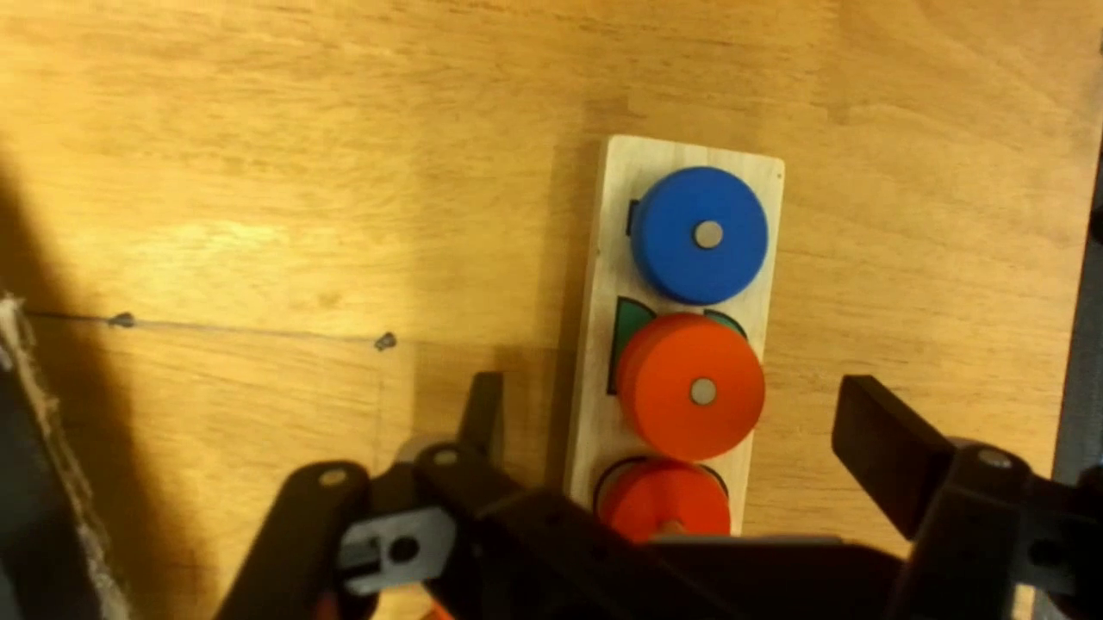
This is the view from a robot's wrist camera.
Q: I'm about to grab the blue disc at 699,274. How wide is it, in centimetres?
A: Close to 3.3 centimetres.
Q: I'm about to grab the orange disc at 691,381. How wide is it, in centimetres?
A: Close to 3.5 centimetres.
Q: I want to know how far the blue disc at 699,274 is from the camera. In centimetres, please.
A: The camera is 15.6 centimetres from the blue disc at 699,274.
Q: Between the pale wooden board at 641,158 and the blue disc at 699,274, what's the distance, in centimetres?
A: Around 3.5 centimetres.
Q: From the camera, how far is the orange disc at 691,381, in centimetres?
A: I'd say 15.3 centimetres.
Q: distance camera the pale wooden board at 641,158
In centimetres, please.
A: The pale wooden board at 641,158 sits about 16.6 centimetres away.
